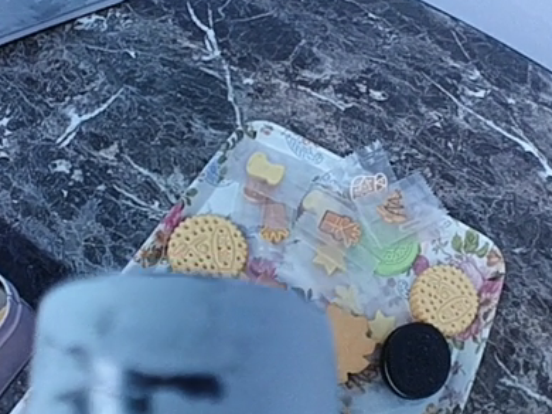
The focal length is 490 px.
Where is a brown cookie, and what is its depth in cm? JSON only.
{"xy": [208, 244], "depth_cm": 28.5}
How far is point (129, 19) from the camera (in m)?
0.426
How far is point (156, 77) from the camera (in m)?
0.384
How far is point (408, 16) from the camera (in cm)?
46.1
